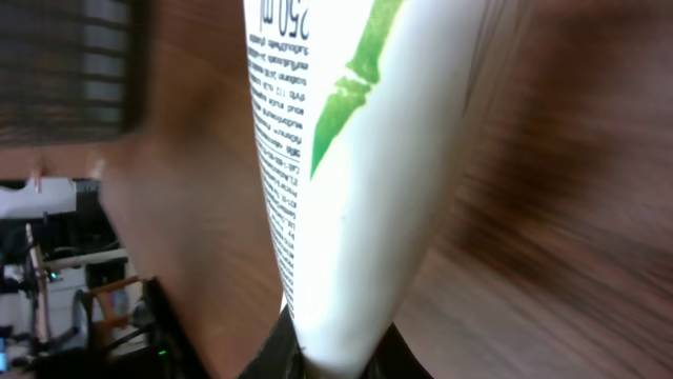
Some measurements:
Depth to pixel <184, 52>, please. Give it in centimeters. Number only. 43.5
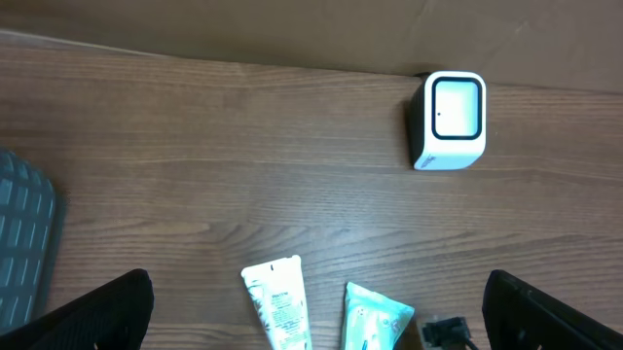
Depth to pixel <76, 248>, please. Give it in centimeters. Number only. 39.0
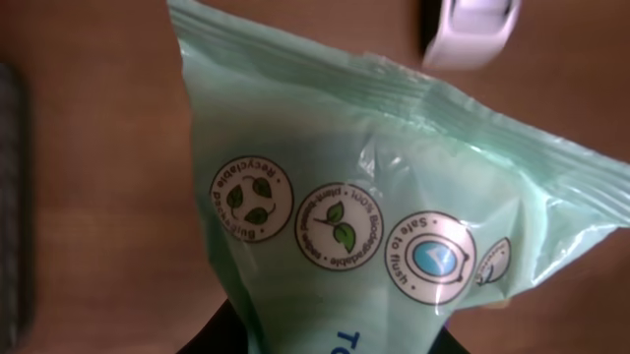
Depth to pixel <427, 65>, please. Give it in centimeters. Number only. 42.1
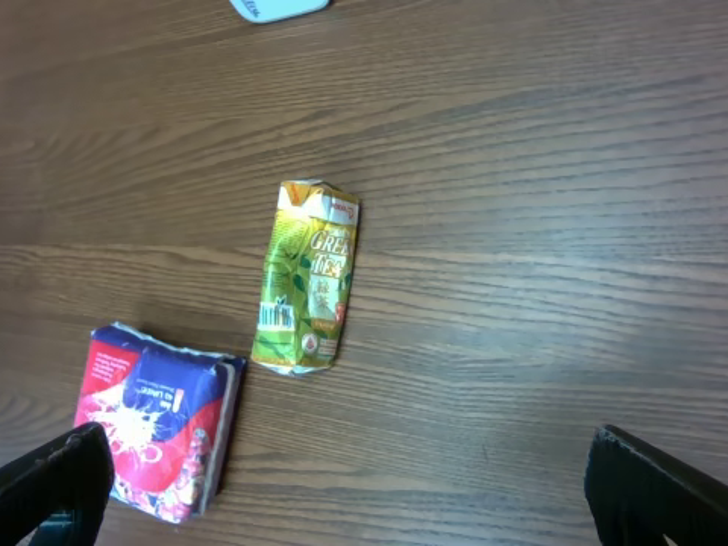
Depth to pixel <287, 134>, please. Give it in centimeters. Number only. 42.5
